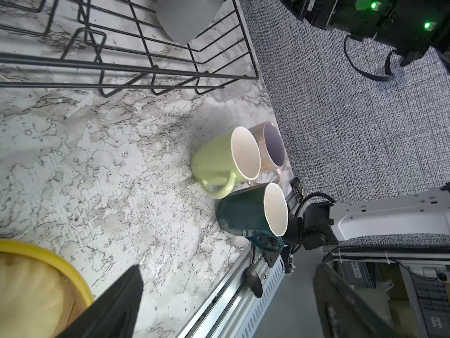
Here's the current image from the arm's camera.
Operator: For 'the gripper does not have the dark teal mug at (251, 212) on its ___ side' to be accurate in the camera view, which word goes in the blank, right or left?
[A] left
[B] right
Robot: A
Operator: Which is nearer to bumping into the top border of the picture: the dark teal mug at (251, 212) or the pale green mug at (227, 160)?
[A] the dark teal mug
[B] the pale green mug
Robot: B
